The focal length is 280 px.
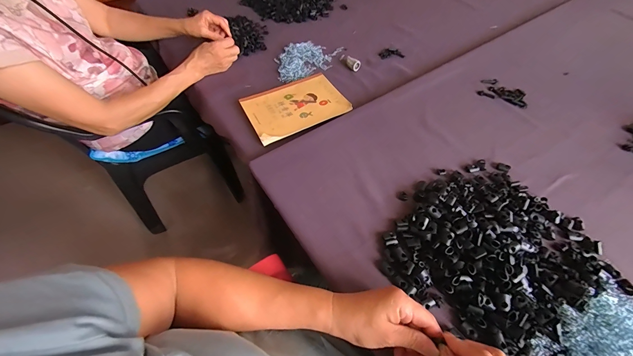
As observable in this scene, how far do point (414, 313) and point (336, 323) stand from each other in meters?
0.087

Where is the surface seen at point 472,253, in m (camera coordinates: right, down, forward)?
(0.215, 0.103, 0.385)

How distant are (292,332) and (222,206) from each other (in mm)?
834

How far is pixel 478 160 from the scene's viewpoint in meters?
0.512

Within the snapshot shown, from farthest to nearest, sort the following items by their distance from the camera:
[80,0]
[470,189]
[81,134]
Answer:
[80,0] > [81,134] > [470,189]

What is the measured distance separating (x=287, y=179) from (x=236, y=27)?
0.571m

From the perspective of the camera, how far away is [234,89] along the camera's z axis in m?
0.657

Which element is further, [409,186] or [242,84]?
[242,84]

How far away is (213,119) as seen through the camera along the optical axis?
2.149 feet

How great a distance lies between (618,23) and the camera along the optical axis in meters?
0.814

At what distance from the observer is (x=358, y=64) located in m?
0.705

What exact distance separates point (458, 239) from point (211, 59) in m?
0.653

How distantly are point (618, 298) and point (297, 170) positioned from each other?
0.478 meters

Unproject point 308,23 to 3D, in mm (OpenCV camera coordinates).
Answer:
(-24, -474, 859)

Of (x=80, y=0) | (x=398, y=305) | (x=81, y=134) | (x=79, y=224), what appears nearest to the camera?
(x=398, y=305)

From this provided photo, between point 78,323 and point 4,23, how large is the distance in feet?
1.839

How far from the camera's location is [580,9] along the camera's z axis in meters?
0.877

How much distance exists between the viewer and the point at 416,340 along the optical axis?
30.6cm

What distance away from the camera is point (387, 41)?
2.548 ft

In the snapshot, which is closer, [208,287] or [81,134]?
[208,287]

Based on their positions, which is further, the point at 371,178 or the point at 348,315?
the point at 371,178

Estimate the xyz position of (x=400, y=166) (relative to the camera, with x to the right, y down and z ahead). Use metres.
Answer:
(0.153, -0.021, 0.512)

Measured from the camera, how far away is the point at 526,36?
779 millimetres
